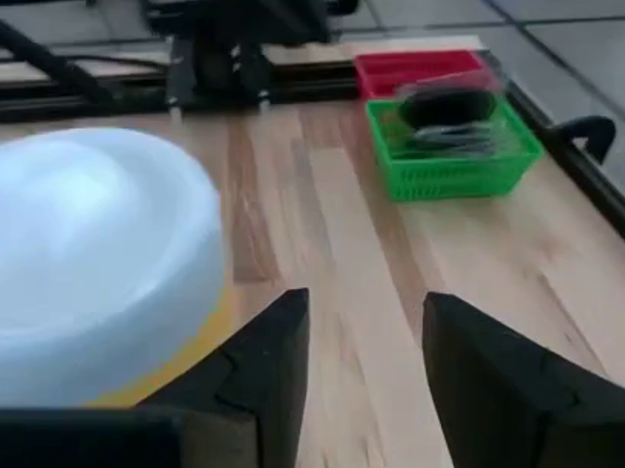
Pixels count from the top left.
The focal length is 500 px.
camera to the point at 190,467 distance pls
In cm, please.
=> 3.9 cm
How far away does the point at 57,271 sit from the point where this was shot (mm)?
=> 147 mm
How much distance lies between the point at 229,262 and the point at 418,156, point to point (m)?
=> 0.205 m
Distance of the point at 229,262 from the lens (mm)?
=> 442 mm
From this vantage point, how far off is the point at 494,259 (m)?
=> 0.439 m
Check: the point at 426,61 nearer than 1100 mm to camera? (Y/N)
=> Y
